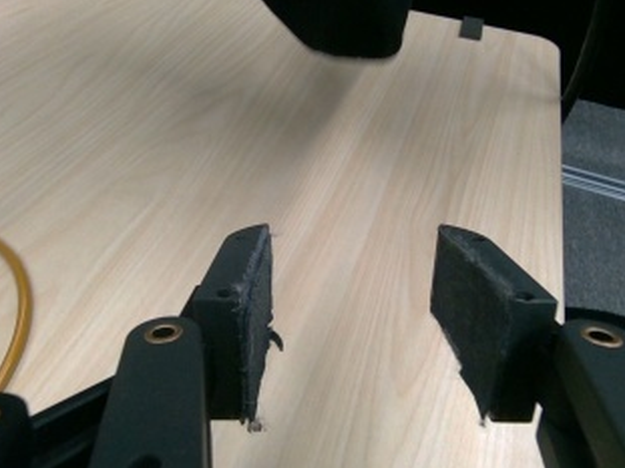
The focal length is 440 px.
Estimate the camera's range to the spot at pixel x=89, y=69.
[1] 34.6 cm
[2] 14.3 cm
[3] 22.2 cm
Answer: [1] 34.6 cm
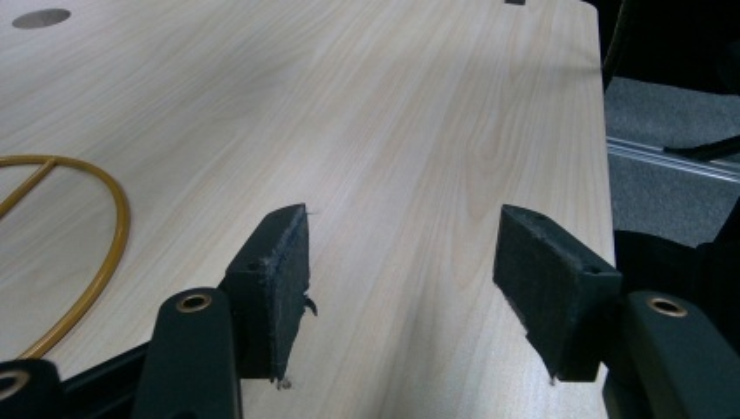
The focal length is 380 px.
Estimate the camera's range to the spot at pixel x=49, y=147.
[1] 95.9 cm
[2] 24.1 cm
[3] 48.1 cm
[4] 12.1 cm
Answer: [2] 24.1 cm
